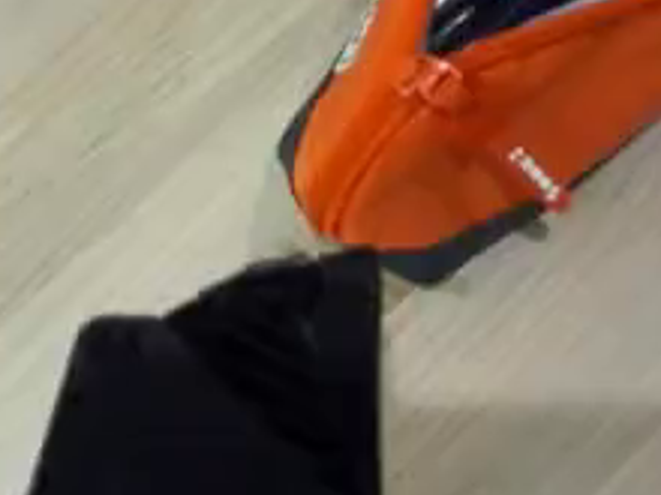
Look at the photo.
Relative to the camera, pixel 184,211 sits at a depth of 0.397 m.
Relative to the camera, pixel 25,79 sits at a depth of 0.413 m.
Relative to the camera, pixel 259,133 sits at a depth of 0.401 m.
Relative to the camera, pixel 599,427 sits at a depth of 0.369 m.
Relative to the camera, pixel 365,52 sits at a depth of 0.327 m.
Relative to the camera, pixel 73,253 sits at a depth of 0.396 m.
